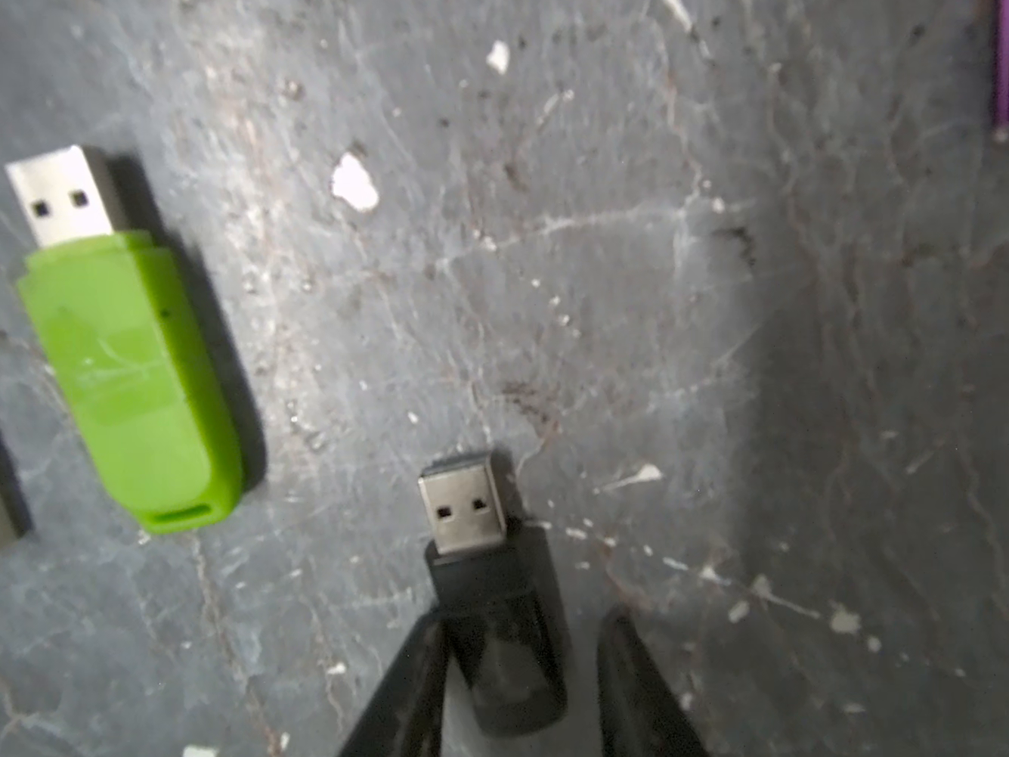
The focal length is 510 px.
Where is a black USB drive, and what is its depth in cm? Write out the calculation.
Position in the image: (488, 603)
Edge pixels: (446, 461), (528, 732)
Apparent size = sqrt((528 - 446)**2 + (732 - 461)**2) = 283 px
Real size ~ 5.1 cm
Depth = focal length * real size / apparent size = 510 * 5.1 / 283 = 9.2 cm
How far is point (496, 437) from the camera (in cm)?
8.9
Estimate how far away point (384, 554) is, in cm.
9.4
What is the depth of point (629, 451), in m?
0.089
